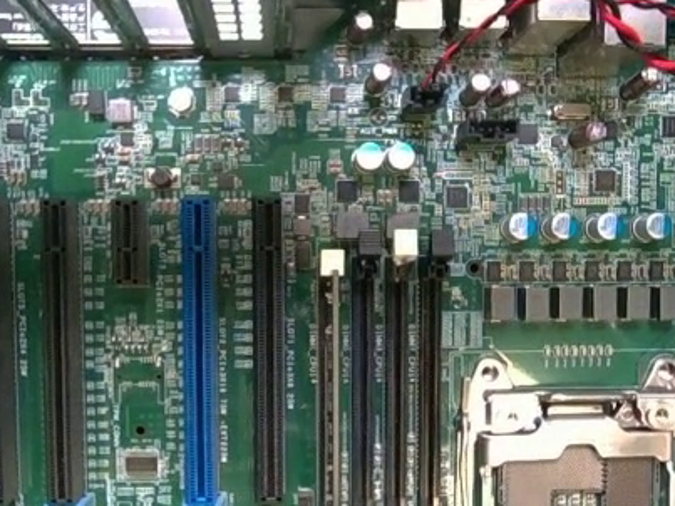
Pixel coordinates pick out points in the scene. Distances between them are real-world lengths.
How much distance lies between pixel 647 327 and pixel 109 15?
0.181 m

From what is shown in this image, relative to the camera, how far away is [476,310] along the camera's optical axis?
206 mm

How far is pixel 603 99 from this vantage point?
212mm

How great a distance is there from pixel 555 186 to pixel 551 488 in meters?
0.093

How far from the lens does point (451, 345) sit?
204 mm

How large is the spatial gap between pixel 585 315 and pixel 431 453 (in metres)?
0.063

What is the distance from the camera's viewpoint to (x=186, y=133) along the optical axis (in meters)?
0.200

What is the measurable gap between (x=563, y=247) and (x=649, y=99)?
53 mm

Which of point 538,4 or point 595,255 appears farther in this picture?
point 595,255

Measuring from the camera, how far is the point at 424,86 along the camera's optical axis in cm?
18.7

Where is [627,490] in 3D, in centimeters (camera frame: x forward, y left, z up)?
(20.5, -9.0, -7.4)

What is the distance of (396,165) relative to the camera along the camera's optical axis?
197mm

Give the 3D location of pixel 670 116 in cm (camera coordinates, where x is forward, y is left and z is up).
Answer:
(21.2, -10.2, 4.2)

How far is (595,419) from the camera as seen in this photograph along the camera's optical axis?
0.664 ft

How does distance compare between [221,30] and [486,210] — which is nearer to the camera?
[221,30]

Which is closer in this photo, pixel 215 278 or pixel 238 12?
pixel 238 12

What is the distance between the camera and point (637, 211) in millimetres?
211

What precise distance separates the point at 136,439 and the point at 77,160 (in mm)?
87

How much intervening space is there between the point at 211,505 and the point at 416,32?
14.8cm

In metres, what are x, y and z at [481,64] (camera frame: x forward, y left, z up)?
(0.208, -0.043, 0.057)

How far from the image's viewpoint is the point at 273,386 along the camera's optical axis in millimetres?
197
